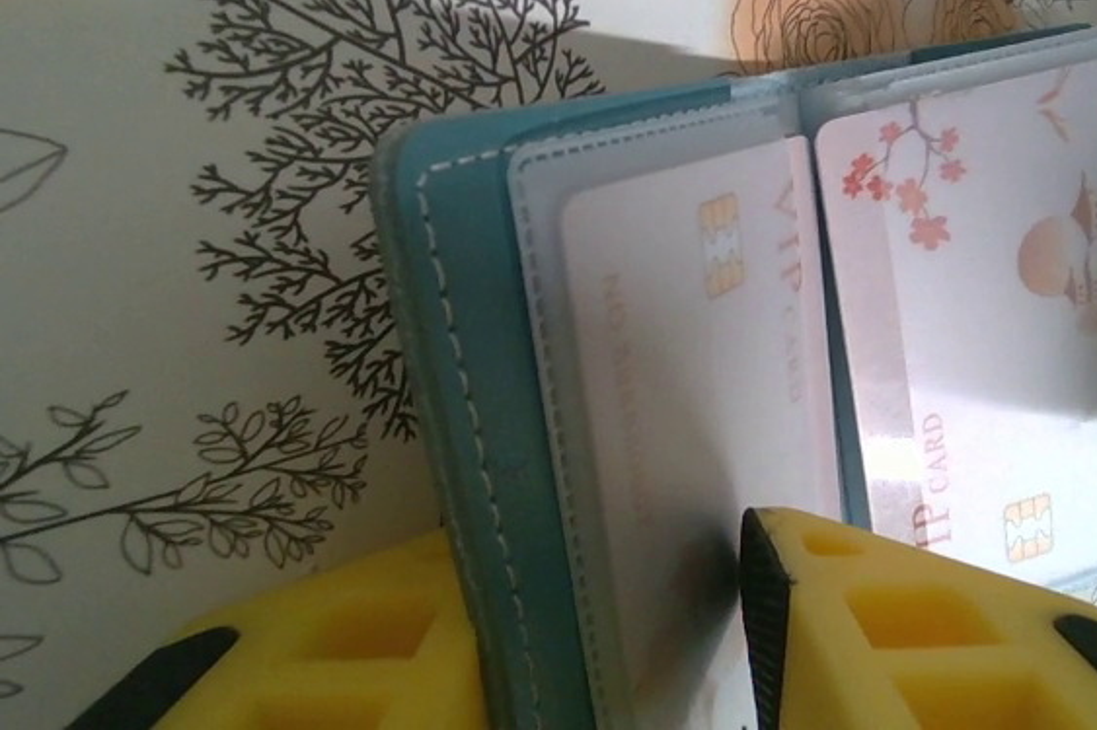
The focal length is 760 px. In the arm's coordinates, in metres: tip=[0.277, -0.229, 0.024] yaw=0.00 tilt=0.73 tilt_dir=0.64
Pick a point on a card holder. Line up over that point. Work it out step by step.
Card holder: at (453, 382)
Where the gripper would land: (644, 541)
Gap right in the picture ≈ -0.031 m
Gap up in the picture ≈ 0.026 m
Picture right, in the arm's axes = (cos(yaw), sin(yaw)) = (cos(0.00), sin(0.00)) = (1.000, 0.000)
Picture up, in the arm's axes = (-sin(yaw), cos(yaw)) = (0.000, 1.000)
Move = gap right * picture right + gap up * picture up = -0.031 * (1.000, 0.000) + 0.026 * (0.000, 1.000) = (-0.031, 0.026) m
New position = tip + move = (0.277, -0.229) + (-0.031, 0.026) = (0.246, -0.203) m
Distance to move = sqrt((-0.031)^2 + 0.026^2) = 0.040 m
Already lined up (within 0.02 m)? 0.040 >= 0.02, so no
